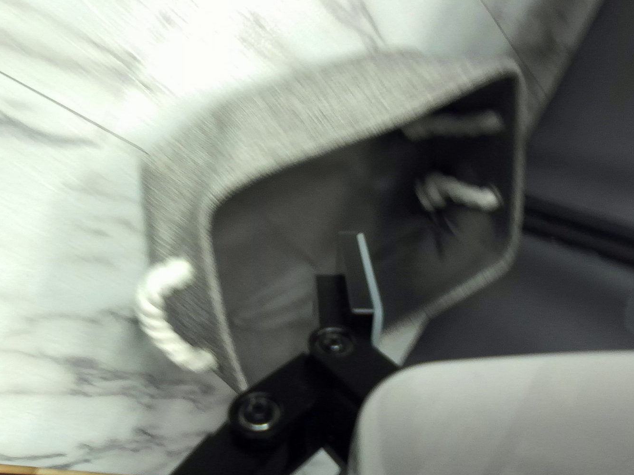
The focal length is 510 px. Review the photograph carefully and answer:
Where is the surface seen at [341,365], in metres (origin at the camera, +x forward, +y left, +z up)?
(0.099, -0.005, -0.025)

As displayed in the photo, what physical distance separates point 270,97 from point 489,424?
1.054ft

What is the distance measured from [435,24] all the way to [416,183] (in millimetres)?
158

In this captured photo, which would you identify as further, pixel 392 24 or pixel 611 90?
pixel 611 90

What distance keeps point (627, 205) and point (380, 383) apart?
0.64m

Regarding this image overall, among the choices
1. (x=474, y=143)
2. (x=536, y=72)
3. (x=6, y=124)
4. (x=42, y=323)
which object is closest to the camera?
(x=6, y=124)

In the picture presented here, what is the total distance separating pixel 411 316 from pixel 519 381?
1.270 feet

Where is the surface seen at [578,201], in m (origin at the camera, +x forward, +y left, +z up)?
(0.651, -0.328, 0.046)

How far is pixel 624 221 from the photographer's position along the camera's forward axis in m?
0.61

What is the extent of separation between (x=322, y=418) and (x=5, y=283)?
0.34 metres

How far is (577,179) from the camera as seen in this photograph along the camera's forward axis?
0.66 meters

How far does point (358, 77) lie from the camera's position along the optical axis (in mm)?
376

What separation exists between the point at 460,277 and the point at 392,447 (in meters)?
0.43

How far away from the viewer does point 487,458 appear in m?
0.07

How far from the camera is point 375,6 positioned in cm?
45.7

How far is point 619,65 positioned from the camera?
65.5 cm

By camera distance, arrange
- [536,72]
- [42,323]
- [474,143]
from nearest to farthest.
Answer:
[42,323], [474,143], [536,72]

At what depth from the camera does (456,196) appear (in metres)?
0.47

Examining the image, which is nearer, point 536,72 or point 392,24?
point 392,24

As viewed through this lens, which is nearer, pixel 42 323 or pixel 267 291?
pixel 42 323

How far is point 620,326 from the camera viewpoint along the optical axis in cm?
56.6

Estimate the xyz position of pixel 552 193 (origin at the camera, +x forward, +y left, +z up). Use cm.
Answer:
(67.5, -30.6, 5.8)

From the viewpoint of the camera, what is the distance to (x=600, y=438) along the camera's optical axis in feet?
0.22
